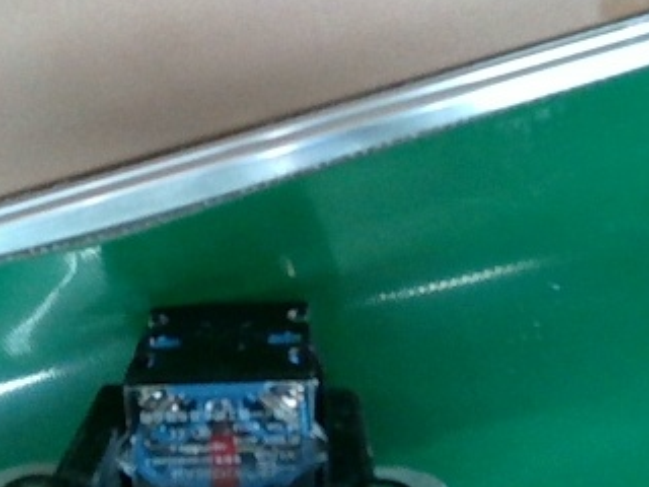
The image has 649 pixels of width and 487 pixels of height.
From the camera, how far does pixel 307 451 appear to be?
0.484 ft

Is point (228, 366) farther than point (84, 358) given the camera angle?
No

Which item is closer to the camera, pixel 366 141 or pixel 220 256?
pixel 366 141

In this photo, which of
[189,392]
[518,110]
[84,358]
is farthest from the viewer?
[84,358]

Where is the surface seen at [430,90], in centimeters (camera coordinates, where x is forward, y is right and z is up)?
(15.5, 2.1, 3.1)

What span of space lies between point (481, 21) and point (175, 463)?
0.438ft

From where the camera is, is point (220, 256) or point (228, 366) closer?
point (228, 366)

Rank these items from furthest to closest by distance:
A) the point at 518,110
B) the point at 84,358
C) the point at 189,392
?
the point at 84,358, the point at 518,110, the point at 189,392

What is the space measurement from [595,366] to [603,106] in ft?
0.237

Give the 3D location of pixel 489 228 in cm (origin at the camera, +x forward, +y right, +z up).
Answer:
(20.3, 4.2, 0.4)

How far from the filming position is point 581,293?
211mm

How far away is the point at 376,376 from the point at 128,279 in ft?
0.235

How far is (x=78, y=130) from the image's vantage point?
0.212 m

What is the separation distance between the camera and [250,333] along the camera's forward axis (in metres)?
0.168

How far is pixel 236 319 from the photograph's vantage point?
6.95 inches

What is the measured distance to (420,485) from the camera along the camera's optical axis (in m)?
0.180

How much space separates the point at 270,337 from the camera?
166mm

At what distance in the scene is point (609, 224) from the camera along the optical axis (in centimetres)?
20.4

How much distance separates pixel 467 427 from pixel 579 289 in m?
0.050

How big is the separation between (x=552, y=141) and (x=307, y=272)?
69 mm

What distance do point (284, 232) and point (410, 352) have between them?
0.050m

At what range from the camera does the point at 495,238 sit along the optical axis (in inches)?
8.03

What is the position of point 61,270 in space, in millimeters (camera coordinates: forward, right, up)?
(200, -67, -7)
